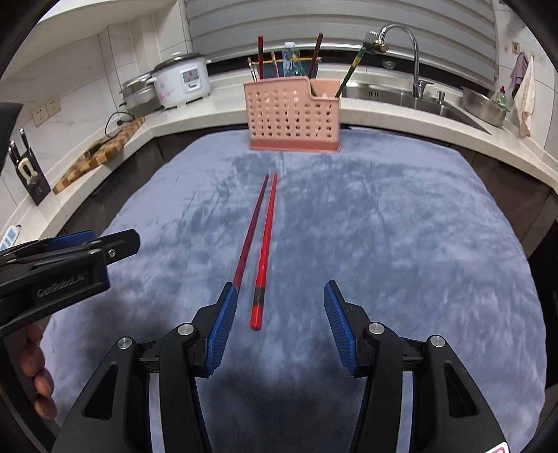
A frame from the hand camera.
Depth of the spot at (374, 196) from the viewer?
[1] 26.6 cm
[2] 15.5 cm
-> 1
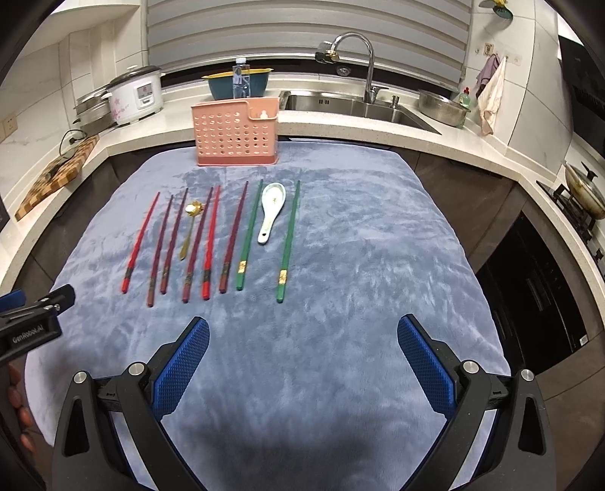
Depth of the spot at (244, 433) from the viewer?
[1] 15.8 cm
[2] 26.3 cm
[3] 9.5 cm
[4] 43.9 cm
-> 1
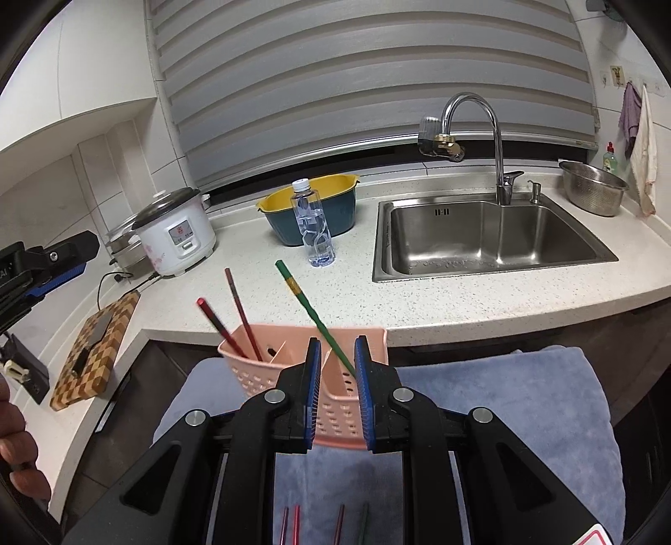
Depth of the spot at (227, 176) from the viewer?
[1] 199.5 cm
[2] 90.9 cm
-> 2
